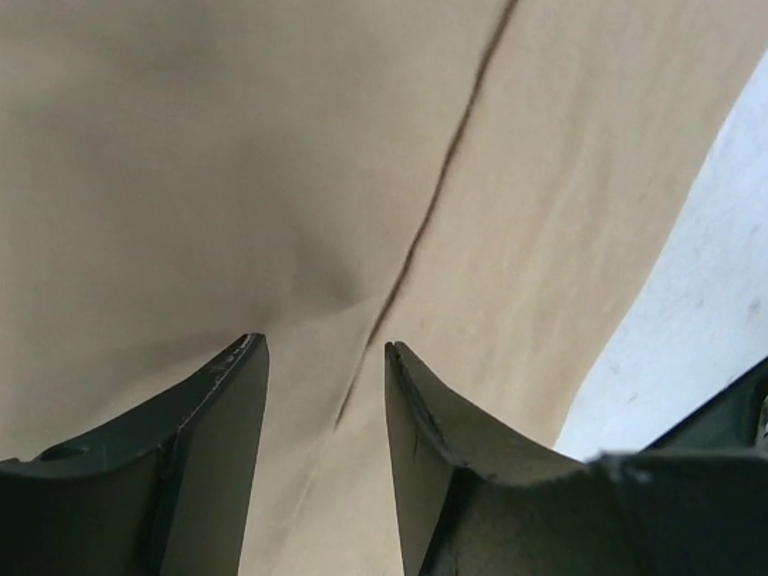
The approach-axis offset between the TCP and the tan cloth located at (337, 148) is 3.9 cm.
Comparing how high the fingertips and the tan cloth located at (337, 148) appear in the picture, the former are lower.
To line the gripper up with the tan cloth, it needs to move 0.3 cm to the right.
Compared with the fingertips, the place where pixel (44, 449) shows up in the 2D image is lower.
